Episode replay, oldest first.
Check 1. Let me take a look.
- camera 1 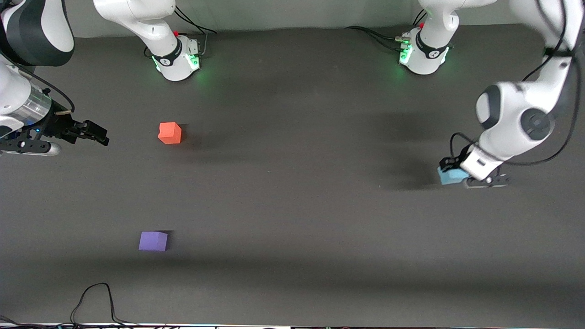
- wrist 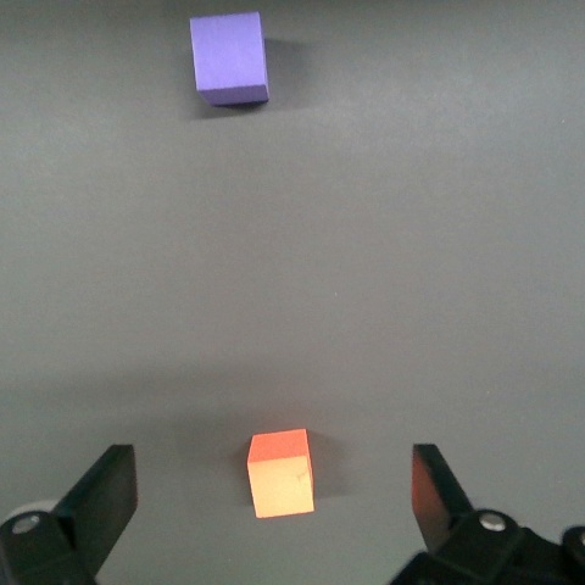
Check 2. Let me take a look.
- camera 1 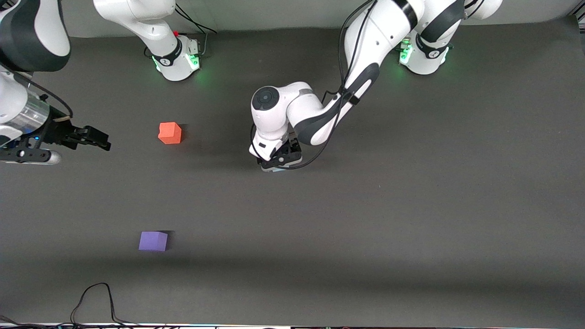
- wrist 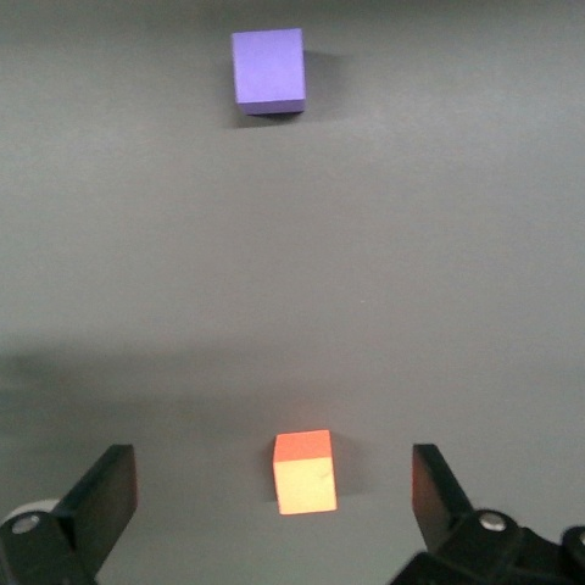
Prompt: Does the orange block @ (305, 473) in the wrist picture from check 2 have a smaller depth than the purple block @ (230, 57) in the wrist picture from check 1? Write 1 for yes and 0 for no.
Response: 0

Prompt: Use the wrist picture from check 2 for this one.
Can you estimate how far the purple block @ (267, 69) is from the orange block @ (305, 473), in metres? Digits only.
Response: 0.399

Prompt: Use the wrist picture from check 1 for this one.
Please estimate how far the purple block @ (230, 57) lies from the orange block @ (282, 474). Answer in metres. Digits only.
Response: 0.398

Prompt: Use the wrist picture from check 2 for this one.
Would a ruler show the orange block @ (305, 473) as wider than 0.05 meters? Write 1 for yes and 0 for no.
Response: 1

